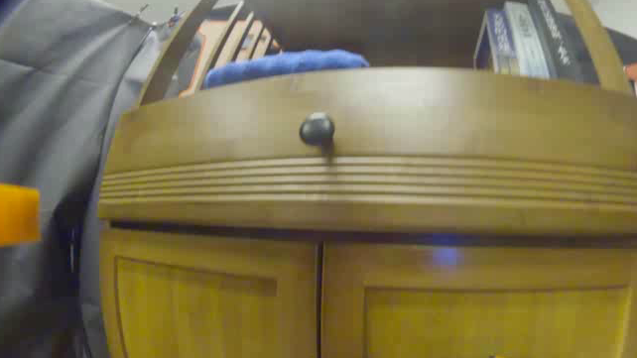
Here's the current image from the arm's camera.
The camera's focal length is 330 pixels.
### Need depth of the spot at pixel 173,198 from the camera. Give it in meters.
Roughly 0.233 meters.

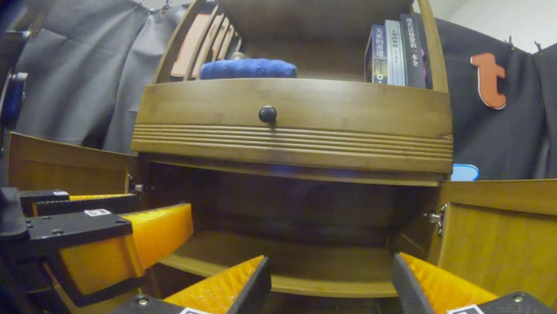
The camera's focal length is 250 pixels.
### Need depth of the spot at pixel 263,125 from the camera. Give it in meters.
Roughly 0.329 meters.

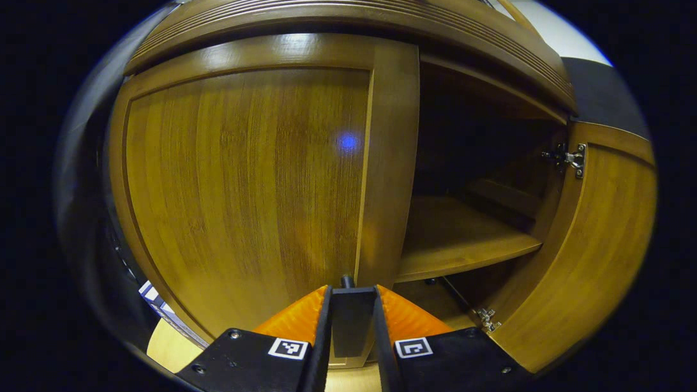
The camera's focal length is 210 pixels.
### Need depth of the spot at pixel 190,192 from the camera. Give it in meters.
Roughly 0.109 meters.

